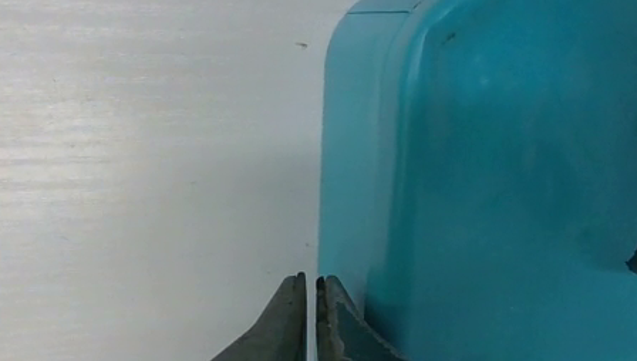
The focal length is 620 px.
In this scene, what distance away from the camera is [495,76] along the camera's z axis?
0.116 m

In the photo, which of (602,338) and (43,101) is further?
(43,101)

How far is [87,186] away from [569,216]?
122 mm

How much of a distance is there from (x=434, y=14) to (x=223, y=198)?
0.086m

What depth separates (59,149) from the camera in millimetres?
163

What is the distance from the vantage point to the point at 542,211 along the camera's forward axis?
124 mm

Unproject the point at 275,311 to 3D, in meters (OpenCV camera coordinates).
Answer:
(-0.008, 0.025, 0.115)

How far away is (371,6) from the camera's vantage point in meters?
0.156

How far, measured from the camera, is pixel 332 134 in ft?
0.548

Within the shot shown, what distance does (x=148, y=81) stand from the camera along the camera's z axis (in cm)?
16.4

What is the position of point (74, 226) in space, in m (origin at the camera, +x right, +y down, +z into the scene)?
(-0.067, 0.013, 0.169)

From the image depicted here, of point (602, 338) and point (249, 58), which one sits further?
point (249, 58)

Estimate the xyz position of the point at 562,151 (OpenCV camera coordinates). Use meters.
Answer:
(0.048, -0.006, 0.122)

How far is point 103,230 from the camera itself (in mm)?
170

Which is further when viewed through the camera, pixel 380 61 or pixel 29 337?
pixel 29 337

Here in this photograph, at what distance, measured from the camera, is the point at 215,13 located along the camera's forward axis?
0.163 meters

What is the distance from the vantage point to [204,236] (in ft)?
0.580

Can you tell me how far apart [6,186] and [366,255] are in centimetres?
9.9

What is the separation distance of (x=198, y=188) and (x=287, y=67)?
0.042 meters

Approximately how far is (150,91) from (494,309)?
10.3cm

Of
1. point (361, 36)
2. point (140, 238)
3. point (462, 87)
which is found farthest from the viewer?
point (140, 238)

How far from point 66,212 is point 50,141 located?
20mm

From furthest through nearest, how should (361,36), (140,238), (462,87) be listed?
1. (140,238)
2. (361,36)
3. (462,87)
